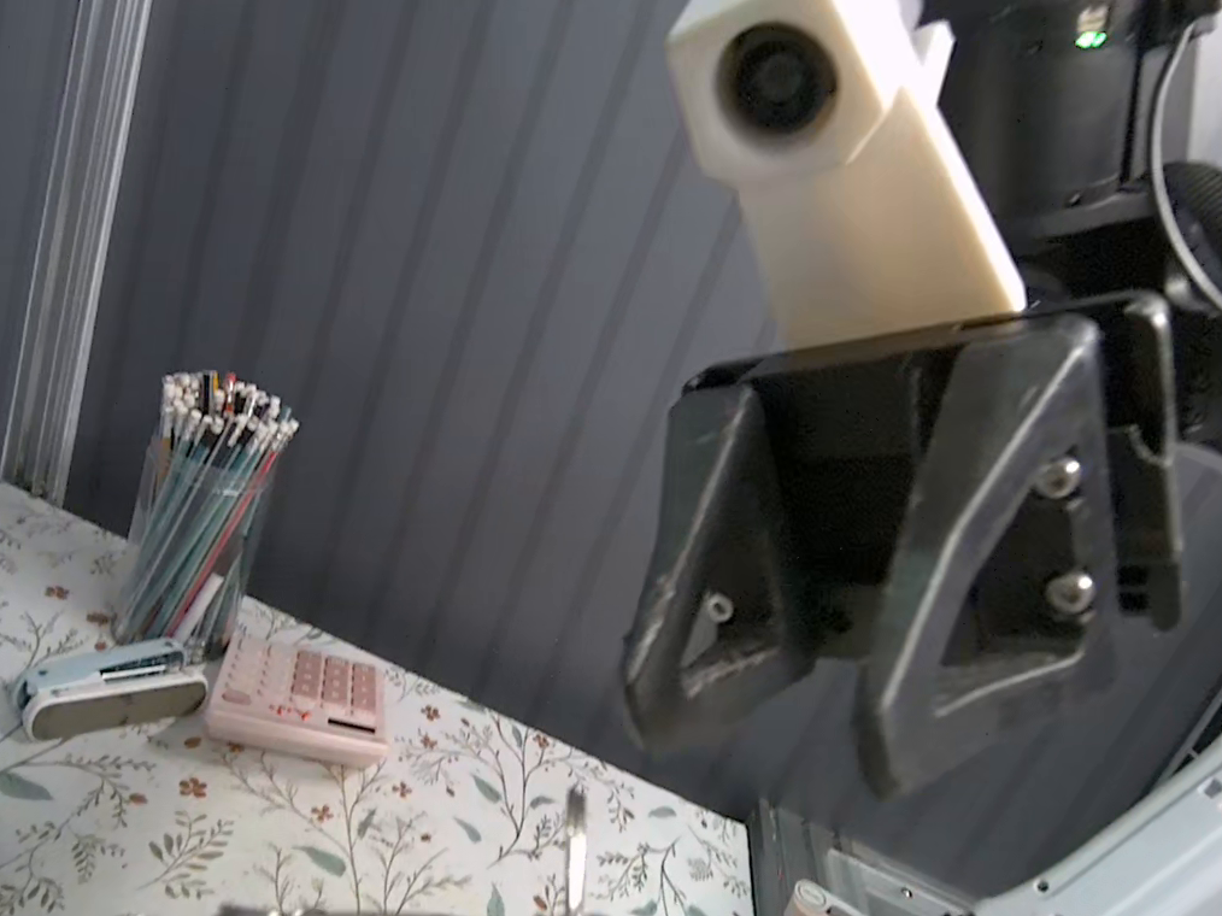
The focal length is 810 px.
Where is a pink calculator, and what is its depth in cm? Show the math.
Position in the image: (295, 702)
Opposite edges: (216, 684), (385, 720)
Span in the image = sqrt((385 - 216)^2 + (720 - 684)^2) = 173 px
Physical span ≈ 11.6 cm
Distance from the camera = focal length * physical span / span in the image = 810 * 11.6 / 173 = 54.3 cm
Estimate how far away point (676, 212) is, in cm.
62.1
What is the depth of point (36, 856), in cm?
42.2
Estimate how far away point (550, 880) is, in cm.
54.9
